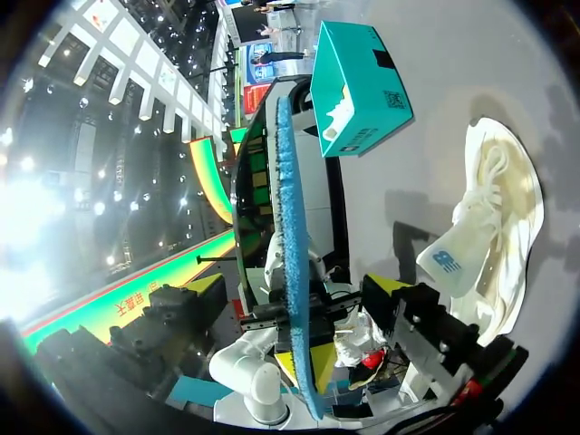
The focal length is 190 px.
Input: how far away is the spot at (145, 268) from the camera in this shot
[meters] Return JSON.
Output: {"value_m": 4.1}
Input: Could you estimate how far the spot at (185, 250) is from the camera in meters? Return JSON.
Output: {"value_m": 6.0}
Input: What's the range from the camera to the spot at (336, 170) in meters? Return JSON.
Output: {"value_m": 2.6}
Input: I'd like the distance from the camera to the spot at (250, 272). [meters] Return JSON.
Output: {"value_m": 2.7}
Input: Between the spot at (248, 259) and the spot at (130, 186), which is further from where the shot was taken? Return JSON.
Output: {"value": "spot at (130, 186)"}
